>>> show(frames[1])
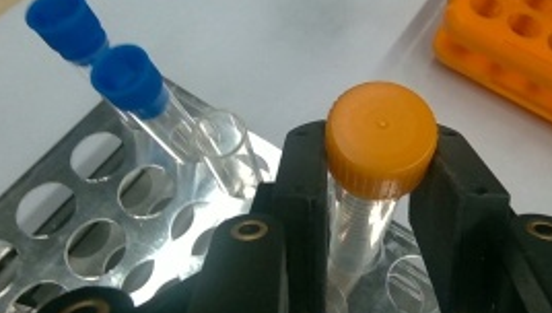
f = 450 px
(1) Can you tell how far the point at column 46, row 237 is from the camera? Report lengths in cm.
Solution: 15.7
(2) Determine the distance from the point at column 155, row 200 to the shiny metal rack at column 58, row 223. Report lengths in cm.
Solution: 3.2
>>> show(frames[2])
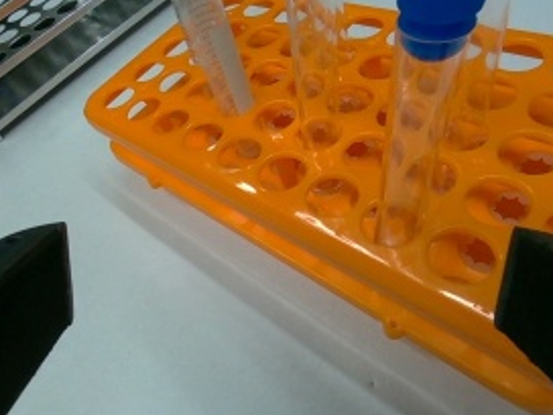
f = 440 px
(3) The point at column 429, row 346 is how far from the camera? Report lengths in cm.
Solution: 14.8
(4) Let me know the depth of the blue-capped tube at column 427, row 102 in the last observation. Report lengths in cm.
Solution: 9.9
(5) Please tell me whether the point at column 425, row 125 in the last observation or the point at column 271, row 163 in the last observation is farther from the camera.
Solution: point at column 271, row 163 in the last observation
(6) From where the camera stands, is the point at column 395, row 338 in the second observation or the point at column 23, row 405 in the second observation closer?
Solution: point at column 395, row 338 in the second observation
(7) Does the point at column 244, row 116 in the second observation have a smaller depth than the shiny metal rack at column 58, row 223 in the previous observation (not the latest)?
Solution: no
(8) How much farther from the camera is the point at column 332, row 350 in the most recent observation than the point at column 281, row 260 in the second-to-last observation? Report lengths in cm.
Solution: 10.5
